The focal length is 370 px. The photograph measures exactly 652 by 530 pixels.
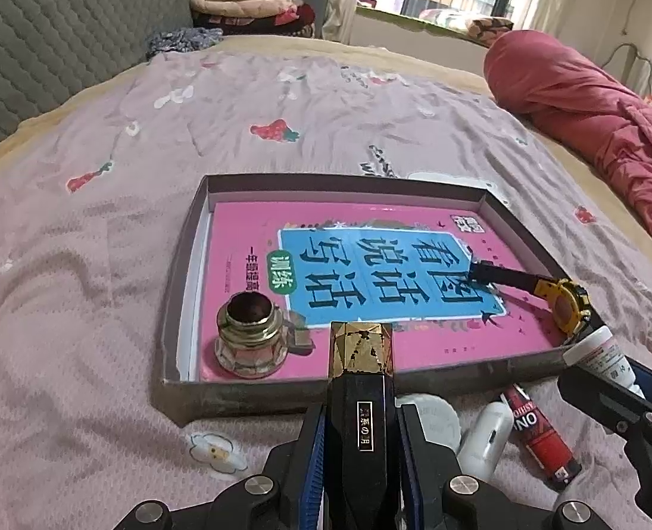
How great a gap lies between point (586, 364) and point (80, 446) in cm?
24.5

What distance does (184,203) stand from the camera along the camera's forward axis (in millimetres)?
328

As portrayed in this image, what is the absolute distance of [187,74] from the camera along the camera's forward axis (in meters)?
0.672

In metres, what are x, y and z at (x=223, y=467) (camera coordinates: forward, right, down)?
(0.153, -0.052, 0.095)

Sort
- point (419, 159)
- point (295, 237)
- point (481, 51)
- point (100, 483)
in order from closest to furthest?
point (100, 483) < point (295, 237) < point (419, 159) < point (481, 51)

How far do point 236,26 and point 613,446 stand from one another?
6.497 ft

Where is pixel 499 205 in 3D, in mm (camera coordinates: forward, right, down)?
(364, 185, -70)

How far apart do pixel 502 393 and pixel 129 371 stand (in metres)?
0.231

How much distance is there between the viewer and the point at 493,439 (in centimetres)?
15.6

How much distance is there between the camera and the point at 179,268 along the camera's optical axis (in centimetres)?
22.7

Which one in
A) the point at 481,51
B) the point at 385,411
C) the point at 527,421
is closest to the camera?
the point at 385,411

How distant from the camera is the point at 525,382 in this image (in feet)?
0.700

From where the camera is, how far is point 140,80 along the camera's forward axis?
1.955 feet

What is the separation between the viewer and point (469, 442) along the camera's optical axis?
16.1cm

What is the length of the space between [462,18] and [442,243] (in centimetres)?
337.6

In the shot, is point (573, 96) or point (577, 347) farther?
point (573, 96)

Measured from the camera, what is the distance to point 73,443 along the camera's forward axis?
0.455 feet

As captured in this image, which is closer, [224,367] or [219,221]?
[224,367]

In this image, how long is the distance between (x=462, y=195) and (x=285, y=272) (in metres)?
0.229

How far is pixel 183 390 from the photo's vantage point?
6.23 inches

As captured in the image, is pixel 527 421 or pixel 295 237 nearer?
pixel 527 421

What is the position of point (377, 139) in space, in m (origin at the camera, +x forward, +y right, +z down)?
(0.531, 0.073, -0.192)
